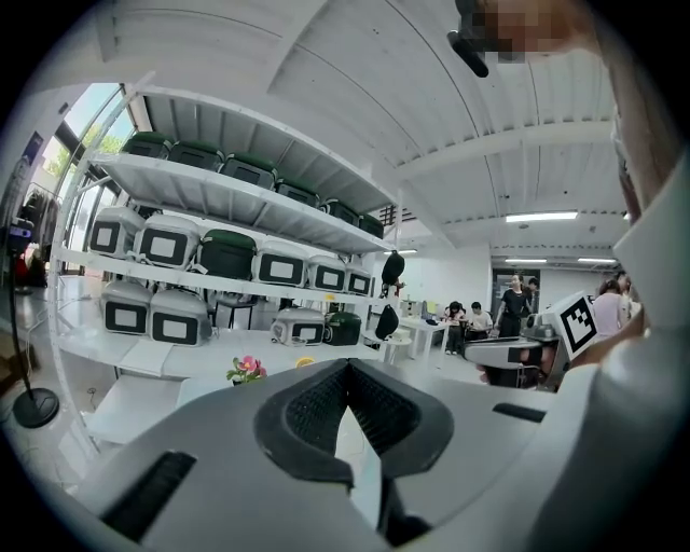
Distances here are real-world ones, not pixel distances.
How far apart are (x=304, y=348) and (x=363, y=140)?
7.842ft

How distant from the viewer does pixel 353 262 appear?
176.5cm

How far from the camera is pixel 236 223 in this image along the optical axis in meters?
1.069

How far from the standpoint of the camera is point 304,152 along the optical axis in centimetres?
87.5

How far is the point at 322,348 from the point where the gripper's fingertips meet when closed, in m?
1.125

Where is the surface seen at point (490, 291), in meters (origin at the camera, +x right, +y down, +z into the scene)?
(3.741, 0.399, 3.386)

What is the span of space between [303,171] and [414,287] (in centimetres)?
459.0

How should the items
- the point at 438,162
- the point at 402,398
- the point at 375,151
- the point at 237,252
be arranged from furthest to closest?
the point at 375,151 > the point at 438,162 > the point at 237,252 > the point at 402,398

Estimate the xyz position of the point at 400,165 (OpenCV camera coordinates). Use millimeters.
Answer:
(802, -1612, 2030)

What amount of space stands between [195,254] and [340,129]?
1.962 metres

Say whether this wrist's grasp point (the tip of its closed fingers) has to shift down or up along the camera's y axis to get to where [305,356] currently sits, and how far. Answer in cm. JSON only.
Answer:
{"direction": "down", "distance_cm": 43.6}

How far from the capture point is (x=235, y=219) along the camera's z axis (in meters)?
1.024

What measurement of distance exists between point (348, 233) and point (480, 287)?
4.301 metres

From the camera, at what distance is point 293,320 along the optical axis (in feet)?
3.412

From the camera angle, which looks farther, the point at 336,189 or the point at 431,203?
the point at 431,203

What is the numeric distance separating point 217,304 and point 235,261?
1471 millimetres

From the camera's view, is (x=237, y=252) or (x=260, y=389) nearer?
(x=260, y=389)

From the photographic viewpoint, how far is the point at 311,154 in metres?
0.892

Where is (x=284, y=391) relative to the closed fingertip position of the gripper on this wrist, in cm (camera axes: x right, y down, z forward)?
(-3.7, 0.1, -4.6)

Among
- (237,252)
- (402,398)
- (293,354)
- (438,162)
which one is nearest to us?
(402,398)

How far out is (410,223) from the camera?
168.18 inches

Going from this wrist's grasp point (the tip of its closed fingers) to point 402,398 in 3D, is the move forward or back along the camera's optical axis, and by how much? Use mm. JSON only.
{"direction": "back", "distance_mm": 50}

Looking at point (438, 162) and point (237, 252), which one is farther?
point (438, 162)

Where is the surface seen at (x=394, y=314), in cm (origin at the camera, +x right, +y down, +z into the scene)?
(36.5, 28.6, 117.3)

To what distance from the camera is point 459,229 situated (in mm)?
3162

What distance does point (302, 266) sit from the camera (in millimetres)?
926

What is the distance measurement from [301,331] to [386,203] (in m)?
1.269
